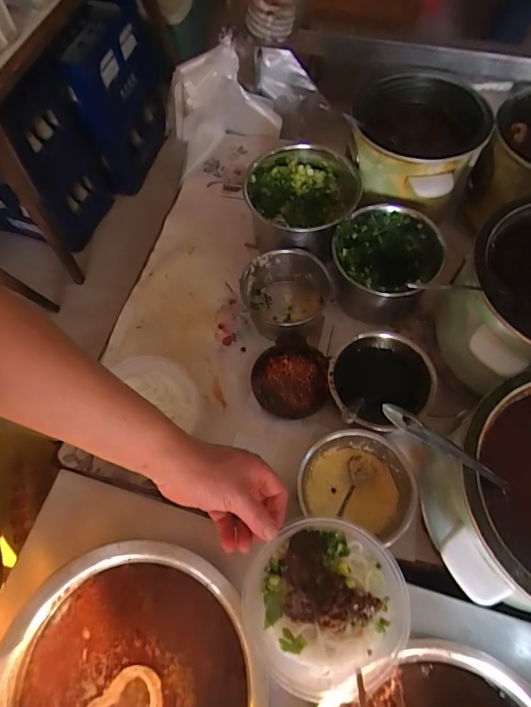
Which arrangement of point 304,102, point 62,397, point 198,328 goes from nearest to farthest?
point 62,397 < point 198,328 < point 304,102

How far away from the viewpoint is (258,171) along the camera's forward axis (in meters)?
0.718

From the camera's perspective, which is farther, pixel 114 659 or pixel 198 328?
pixel 198 328

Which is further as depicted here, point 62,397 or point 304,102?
point 304,102

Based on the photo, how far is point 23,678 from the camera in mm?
440

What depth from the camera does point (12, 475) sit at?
25.87 inches

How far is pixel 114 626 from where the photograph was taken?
45.5 cm

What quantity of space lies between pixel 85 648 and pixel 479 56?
94.4 centimetres

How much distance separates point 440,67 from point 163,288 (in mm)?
566

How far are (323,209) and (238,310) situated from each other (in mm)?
228

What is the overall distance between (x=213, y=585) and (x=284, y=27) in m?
0.755

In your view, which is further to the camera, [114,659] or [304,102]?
[304,102]

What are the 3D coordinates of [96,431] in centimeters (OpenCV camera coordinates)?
(-14.4, 6.6, 37.0)

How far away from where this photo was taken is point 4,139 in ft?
3.724

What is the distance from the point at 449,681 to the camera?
1.520ft

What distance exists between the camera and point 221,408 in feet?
2.063

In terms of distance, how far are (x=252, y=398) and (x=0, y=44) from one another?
1097 millimetres

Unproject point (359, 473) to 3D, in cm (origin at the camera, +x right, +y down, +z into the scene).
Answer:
(12.4, 15.8, 57.2)

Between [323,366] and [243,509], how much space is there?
27.0 centimetres

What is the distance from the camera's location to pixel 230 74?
2.555 feet

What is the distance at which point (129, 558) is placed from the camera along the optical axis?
0.459 m

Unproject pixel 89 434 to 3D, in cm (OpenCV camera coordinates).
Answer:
(-15.0, 6.9, 37.0)

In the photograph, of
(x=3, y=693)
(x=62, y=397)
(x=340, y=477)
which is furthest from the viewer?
(x=340, y=477)
